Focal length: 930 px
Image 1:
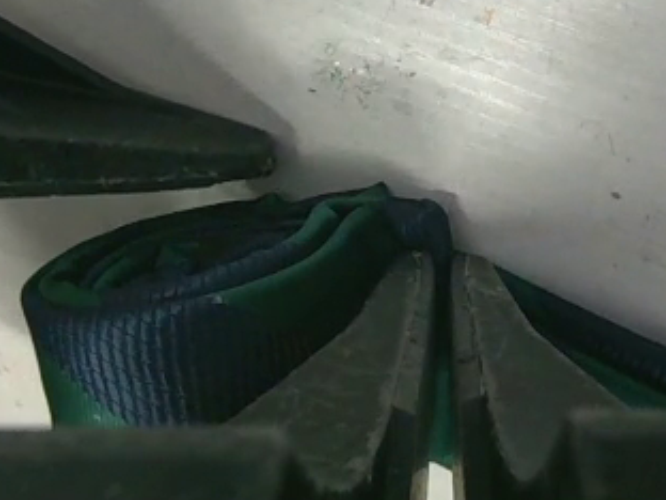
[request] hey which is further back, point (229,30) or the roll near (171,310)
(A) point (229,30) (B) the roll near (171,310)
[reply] A
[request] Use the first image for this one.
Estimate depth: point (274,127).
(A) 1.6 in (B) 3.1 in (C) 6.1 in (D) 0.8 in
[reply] C
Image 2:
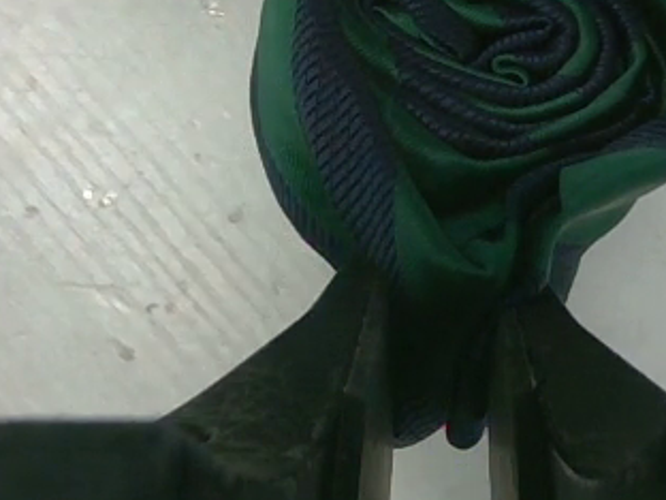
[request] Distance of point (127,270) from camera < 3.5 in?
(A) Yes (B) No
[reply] B
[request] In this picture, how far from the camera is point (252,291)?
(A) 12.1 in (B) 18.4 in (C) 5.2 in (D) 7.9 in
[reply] D
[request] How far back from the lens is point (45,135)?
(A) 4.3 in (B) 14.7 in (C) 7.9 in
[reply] C
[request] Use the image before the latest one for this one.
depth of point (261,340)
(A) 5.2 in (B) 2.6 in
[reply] A
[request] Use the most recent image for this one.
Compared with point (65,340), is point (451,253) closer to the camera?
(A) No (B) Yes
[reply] B
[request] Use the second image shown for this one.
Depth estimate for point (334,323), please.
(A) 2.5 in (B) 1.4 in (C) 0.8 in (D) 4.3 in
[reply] D
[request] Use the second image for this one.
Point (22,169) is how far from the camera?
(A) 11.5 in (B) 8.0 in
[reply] B
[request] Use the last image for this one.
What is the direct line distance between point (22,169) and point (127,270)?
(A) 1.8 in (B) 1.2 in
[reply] B
